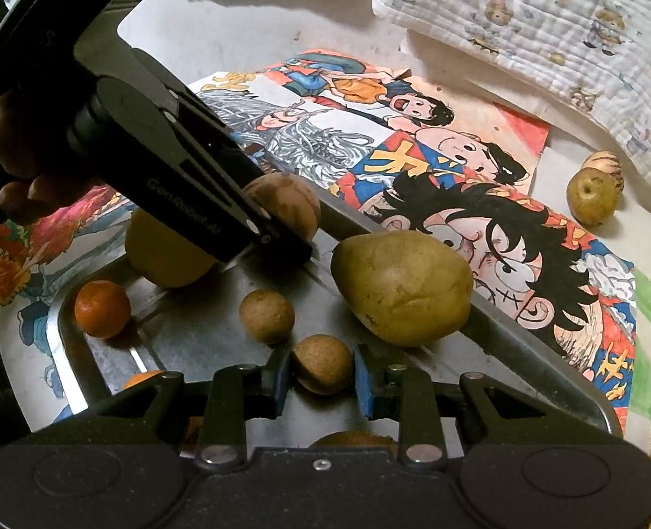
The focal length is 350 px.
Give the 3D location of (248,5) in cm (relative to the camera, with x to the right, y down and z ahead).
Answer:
(-13.8, -46.8, 49.3)

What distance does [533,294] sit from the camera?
0.679ft

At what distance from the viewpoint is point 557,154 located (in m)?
0.338

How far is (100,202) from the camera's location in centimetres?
25.3

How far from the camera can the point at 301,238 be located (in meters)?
0.191

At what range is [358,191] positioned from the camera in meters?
0.266

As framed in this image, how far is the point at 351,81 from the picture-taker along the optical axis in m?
0.410

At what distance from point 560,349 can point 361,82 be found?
384 millimetres

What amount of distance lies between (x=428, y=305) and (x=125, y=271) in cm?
18.0

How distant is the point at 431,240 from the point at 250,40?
1.946 feet

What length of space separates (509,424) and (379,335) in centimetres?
10.2

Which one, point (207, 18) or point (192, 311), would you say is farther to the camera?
point (207, 18)

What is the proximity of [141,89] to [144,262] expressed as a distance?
90mm

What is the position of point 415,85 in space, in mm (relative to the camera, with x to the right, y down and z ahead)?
(120, -239, 412)

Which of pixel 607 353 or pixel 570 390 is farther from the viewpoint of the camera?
pixel 607 353

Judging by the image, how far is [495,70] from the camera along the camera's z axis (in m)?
0.327

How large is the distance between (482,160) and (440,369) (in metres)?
0.233

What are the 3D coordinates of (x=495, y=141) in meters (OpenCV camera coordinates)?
(0.191, -0.139, 0.343)

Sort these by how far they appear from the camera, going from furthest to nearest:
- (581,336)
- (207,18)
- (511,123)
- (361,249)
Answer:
(207,18) → (511,123) → (581,336) → (361,249)

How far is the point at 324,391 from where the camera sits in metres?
0.145

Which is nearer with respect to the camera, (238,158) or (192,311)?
(192,311)

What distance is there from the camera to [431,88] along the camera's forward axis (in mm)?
404

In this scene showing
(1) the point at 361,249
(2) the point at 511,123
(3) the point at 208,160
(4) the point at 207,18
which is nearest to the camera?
(3) the point at 208,160
